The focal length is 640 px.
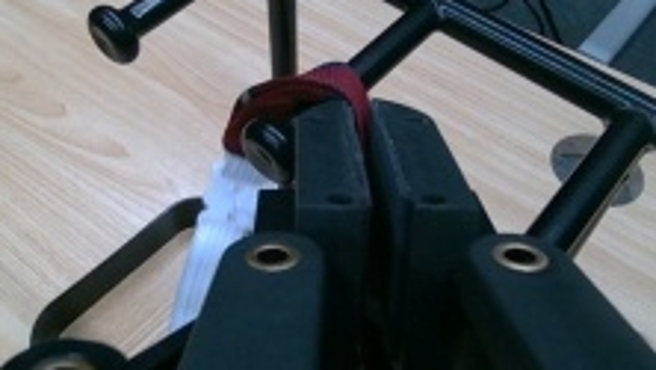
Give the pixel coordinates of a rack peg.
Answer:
(273, 146)

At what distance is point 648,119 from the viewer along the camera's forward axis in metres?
0.114

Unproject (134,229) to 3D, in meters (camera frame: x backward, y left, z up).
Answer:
(-0.315, 0.095, -0.021)

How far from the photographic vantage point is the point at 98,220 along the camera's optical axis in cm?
31.7

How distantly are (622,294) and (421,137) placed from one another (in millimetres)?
255

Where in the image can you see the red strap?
(302,93)

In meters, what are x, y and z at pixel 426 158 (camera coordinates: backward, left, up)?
(-0.089, -0.014, 0.004)

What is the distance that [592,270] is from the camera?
1.040 ft

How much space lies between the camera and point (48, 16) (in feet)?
1.333

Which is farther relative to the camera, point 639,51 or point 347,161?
point 639,51

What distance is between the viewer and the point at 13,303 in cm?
28.9

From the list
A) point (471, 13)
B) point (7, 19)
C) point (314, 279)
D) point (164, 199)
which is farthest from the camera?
point (7, 19)

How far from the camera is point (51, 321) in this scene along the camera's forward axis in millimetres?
260

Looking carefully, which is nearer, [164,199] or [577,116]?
[164,199]

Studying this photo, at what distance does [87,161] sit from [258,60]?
0.391 ft

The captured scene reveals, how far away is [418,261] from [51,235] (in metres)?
0.274

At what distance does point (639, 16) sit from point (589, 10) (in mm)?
106

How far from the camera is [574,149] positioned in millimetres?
364

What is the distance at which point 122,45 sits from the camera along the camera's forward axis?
0.125 m
